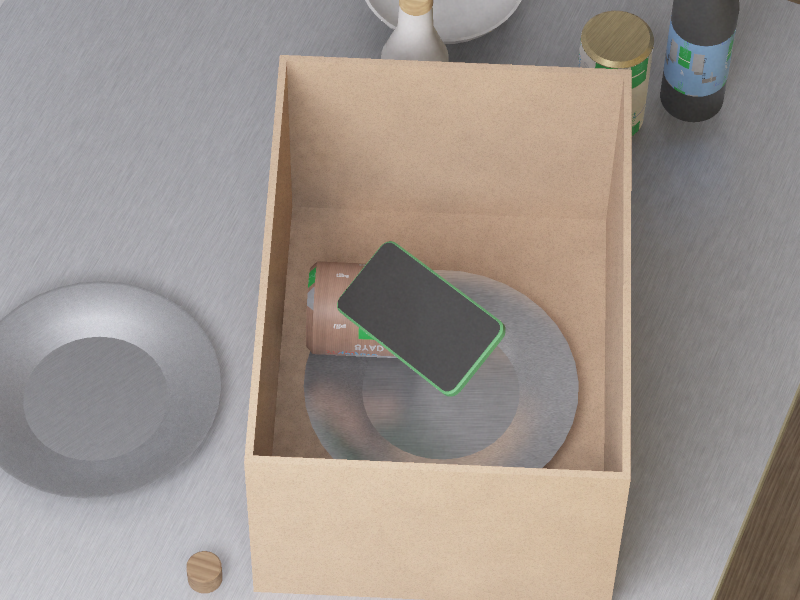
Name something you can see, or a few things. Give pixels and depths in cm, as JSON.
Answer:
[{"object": "plate", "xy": [102, 389], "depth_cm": 248.8}, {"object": "cylinder", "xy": [204, 572], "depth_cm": 237.0}]

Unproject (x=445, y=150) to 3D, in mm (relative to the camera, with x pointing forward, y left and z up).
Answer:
(2514, -40, 133)

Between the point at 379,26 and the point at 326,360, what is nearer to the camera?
the point at 326,360

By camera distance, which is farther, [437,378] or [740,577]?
[740,577]

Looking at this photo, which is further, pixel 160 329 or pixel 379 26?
pixel 379 26

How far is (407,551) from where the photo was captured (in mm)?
2313

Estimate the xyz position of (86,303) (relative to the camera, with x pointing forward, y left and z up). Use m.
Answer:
(2.524, 0.279, -0.003)

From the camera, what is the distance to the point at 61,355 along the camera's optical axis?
250.7 cm

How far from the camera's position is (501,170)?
2535 millimetres

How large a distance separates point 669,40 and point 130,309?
550 millimetres

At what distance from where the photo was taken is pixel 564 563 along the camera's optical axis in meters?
2.318

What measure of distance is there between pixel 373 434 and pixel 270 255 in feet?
0.748

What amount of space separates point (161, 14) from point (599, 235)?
484 mm

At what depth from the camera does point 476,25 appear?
8.891 ft

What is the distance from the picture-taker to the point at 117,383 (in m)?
2.492

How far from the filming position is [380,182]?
255.9 centimetres

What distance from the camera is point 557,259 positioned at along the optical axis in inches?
101.14

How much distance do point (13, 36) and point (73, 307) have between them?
327 millimetres
